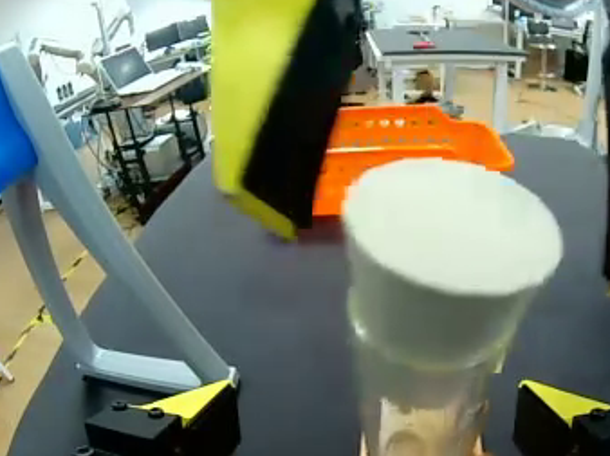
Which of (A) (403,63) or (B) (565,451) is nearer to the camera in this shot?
(B) (565,451)

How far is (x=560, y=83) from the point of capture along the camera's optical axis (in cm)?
365.2

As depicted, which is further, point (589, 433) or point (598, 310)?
point (598, 310)

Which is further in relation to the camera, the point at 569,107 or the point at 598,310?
the point at 569,107

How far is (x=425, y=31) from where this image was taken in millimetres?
2208

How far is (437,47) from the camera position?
153.4cm

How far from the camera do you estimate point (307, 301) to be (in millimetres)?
339

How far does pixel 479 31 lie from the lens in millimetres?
4089

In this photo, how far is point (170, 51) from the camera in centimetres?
492.7

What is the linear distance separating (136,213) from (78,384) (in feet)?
7.224

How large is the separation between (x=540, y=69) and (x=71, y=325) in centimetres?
511.2

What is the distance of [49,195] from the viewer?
0.179 metres

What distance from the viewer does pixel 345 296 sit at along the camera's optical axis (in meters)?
0.336

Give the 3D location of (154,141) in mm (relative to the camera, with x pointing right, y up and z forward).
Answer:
(-1054, 594, 2459)

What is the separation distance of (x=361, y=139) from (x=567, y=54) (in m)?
4.914

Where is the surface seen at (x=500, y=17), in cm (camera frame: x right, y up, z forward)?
(243.2, 286.4, 401.5)

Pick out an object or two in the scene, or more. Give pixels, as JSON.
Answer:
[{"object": "stopper", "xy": [450, 253]}, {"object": "clear test tube", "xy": [414, 447]}]

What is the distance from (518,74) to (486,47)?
10.513 feet
